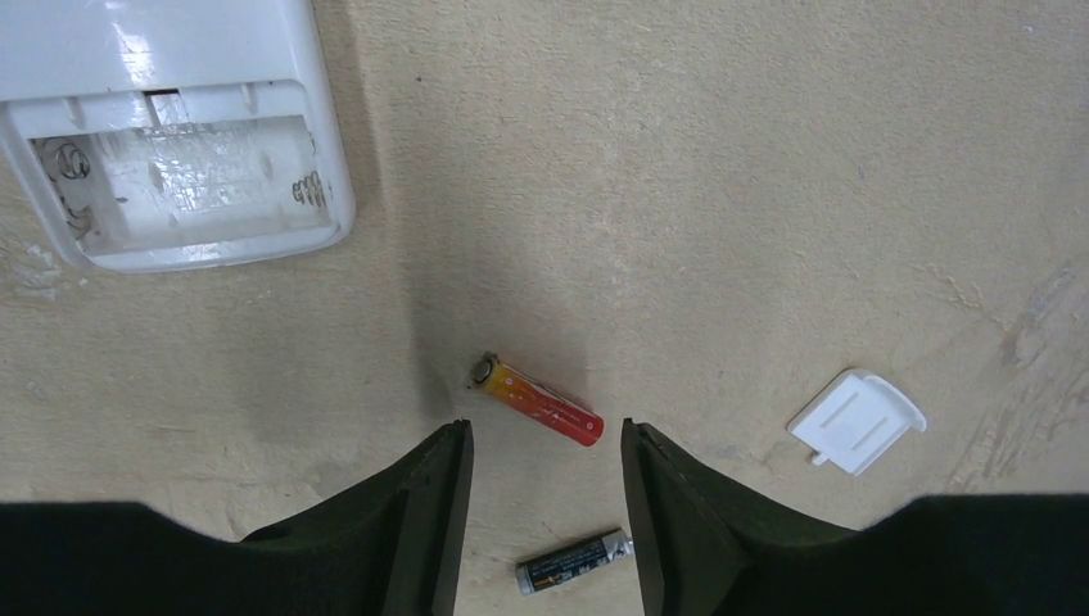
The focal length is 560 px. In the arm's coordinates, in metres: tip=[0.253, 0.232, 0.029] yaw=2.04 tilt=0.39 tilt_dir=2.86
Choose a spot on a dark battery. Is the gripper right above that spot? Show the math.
Dark battery: pixel (587, 555)
Spot straight below the gripper: (540, 396)
Offset right in the image ≈ 0.016 m
Offset up in the image ≈ -0.074 m
Image right, in the arm's axes = (cos(yaw), sin(yaw)) = (cos(2.04), sin(2.04)) = (-0.452, 0.892)
Image up, in the arm's axes = (-sin(yaw), cos(yaw)) = (-0.892, -0.452)
Move = offset right * image right + offset up * image up = 0.016 * (-0.452, 0.892) + (-0.074) * (-0.892, -0.452) = (0.059, 0.048) m
New position = tip + move = (0.253, 0.232) + (0.059, 0.048) = (0.312, 0.280) m
Length of the move = sqrt(0.059^2 + 0.048^2) = 0.076 m
Lined up (within 0.02 m)? 0.076 >= 0.02, so no
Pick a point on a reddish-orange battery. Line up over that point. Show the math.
Reddish-orange battery: pixel (511, 388)
Spot straight below the gripper: (540, 396)
Offset right in the image ≈ -0.008 m
Offset up in the image ≈ 0.005 m
Image right, in the arm's axes = (cos(yaw), sin(yaw)) = (cos(2.04), sin(2.04)) = (-0.452, 0.892)
Image up, in the arm's axes = (-sin(yaw), cos(yaw)) = (-0.892, -0.452)
Move = offset right * image right + offset up * image up = -0.008 * (-0.452, 0.892) + 0.005 * (-0.892, -0.452) = (-0.001, -0.009) m
New position = tip + move = (0.253, 0.232) + (-0.001, -0.009) = (0.252, 0.223) m
Length of the move = sqrt((-0.001)^2 + (-0.009)^2) = 0.009 m
Already lined up (within 0.02 m)? 0.009 < 0.02, so yes
